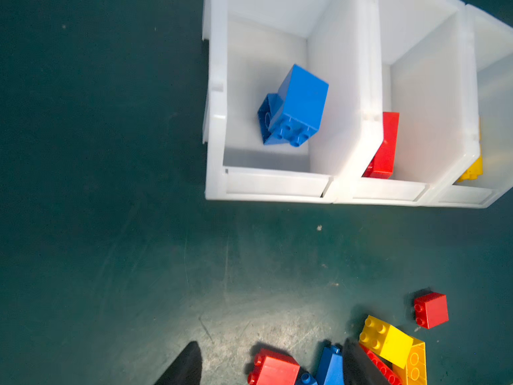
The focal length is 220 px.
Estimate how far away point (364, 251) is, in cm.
26.4
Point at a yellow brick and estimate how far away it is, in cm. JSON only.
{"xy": [383, 338], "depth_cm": 23.5}
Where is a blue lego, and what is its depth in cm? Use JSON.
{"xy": [291, 109], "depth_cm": 16.6}
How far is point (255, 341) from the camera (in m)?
0.216
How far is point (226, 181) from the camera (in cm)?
16.9
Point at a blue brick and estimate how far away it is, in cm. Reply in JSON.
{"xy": [305, 381], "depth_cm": 22.1}
